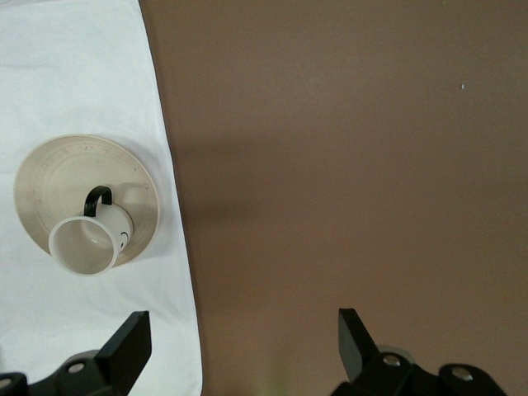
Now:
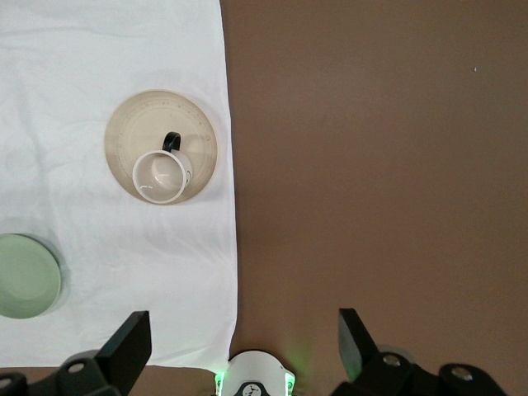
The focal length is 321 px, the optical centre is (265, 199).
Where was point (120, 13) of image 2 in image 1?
[12, 36]
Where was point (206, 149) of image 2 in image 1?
[146, 199]
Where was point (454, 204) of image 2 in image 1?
[443, 240]
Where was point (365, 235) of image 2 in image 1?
[343, 281]
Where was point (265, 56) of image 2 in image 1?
[206, 82]
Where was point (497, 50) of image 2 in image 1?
[488, 61]
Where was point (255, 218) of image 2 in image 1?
[213, 271]
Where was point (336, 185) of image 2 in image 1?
[305, 228]
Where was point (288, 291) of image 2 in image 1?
[259, 346]
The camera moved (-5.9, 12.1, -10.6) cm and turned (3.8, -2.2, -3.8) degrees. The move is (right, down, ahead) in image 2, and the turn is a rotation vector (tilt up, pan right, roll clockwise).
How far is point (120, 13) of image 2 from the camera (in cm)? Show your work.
Match in image 1: (12, 36)
Lens distortion: small
Without the rotation = (12, 36) rotated by (-3.8, 2.2, 3.8) degrees = (49, 51)
Disparity in x = 49 - 120 = -71 px
Pixels from centre = 49 - 265 = -216 px
Depth = (focal length * move right - pixels from centre * move ahead) / disparity = (321 * (-5.9) - (-216) * (-10.6)) / (-71) = (-1893.9 - 2289.6) / (-71) = -4183.5 / (-71) = 58.9 cm
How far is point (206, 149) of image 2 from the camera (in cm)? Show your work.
Match in image 1: (146, 199)
Lens distortion: small
Without the rotation = (146, 199) rotated by (-3.8, 2.2, 3.8) degrees = (159, 213)
Disparity in y = 213 - 149 = 64 px
Pixels from centre = 213 - 199 = 14 px
Depth = (focal length * move down - pixels from centre * move ahead) / disparity = (321 * 12.1 - 14 * (-10.6)) / 64 = (3884.1 - (-148.4)) / 64 = 4032.5 / 64 = 63.0 cm
